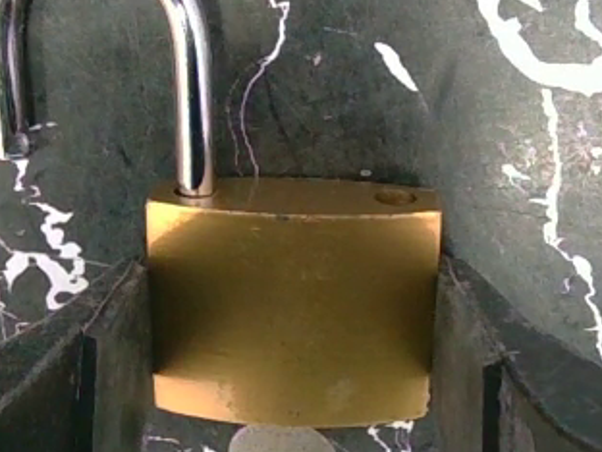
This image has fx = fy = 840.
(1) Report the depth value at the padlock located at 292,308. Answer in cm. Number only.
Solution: 13.6
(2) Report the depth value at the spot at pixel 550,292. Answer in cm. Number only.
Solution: 15.2
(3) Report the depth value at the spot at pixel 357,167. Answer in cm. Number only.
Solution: 14.5
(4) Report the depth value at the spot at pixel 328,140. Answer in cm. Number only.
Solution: 14.4
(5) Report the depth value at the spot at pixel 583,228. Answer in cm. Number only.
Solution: 14.8
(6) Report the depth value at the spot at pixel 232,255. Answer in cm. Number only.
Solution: 13.5
